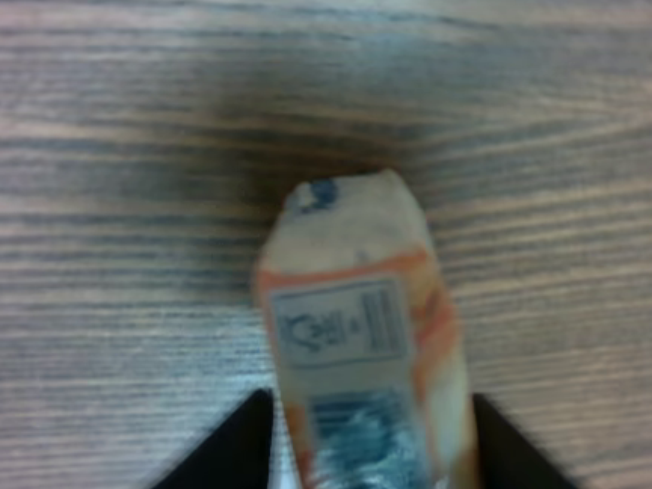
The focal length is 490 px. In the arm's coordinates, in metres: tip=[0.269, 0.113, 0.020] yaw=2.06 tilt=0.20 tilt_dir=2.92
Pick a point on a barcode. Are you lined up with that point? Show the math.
Barcode: at (338, 322)
Going straight down, the gripper lands at: (358, 344)
Gap right in the image: about -0.007 m
Gap up in the image: about 0.031 m
Image right, in the arm's axes = (cos(yaw), sin(yaw)) = (cos(2.06), sin(2.06)) = (-0.470, 0.883)
Image up, in the arm's axes = (-sin(yaw), cos(yaw)) = (-0.883, -0.470)
Move = gap right * image right + gap up * image up = -0.007 * (-0.470, 0.883) + 0.031 * (-0.883, -0.470) = (-0.024, -0.021) m
Target = tip + move = (0.269, 0.113) + (-0.024, -0.021) = (0.245, 0.092) m
Length of the move = sqrt((-0.024)^2 + (-0.021)^2) = 0.032 m
Lined up (within 0.02 m)? 0.032 >= 0.02, so no
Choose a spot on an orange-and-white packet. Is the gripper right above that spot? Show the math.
Orange-and-white packet: at (352, 293)
Going straight down, the gripper lands at: (358, 344)
Gap right in the image: about -0.005 m
Gap up in the image: about 0.035 m
Image right, in the arm's axes = (cos(yaw), sin(yaw)) = (cos(2.06), sin(2.06)) = (-0.470, 0.883)
Image up, in the arm's axes = (-sin(yaw), cos(yaw)) = (-0.883, -0.470)
Move = gap right * image right + gap up * image up = -0.005 * (-0.470, 0.883) + 0.035 * (-0.883, -0.470) = (-0.029, -0.021) m
Target = tip + move = (0.269, 0.113) + (-0.029, -0.021) = (0.240, 0.092) m
Length of the move = sqrt((-0.029)^2 + (-0.021)^2) = 0.036 m
Lined up (within 0.02 m)? 0.036 >= 0.02, so no
